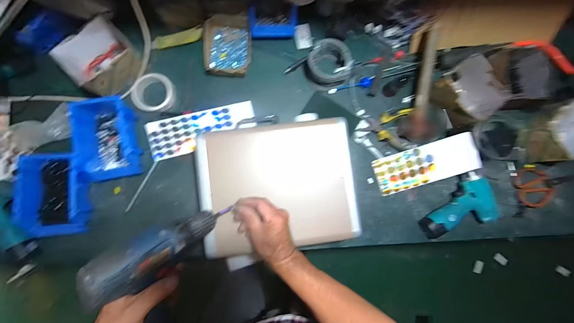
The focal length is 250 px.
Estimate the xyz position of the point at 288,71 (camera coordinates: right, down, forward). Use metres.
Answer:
(0.003, -0.240, 0.677)

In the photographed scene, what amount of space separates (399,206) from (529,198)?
0.352 m

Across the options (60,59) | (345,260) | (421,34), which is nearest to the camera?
(60,59)

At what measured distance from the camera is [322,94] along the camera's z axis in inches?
26.27

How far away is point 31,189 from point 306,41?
0.747 m

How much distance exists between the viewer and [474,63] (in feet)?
2.092

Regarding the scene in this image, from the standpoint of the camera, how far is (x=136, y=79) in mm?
631

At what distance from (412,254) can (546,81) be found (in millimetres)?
1154

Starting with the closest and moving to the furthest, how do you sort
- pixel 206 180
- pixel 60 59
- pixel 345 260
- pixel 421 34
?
pixel 206 180 → pixel 60 59 → pixel 421 34 → pixel 345 260

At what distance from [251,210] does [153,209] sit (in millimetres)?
346

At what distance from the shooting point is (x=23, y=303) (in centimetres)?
140.0

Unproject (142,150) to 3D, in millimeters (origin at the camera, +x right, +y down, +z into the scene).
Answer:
(-365, -27, 642)

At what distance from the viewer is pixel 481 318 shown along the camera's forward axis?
167.1 centimetres

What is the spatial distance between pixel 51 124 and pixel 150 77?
0.855 feet

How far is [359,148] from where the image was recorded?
678 mm

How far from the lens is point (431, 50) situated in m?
0.615

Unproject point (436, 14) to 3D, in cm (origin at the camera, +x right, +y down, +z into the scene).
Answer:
(36.7, -35.9, 62.1)

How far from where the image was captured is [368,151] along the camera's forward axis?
67.9 cm

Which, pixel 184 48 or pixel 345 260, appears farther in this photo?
pixel 345 260

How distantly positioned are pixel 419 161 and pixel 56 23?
0.956m

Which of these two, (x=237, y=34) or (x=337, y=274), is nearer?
(x=237, y=34)

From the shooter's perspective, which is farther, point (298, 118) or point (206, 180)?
point (298, 118)

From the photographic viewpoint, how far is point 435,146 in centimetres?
65.2
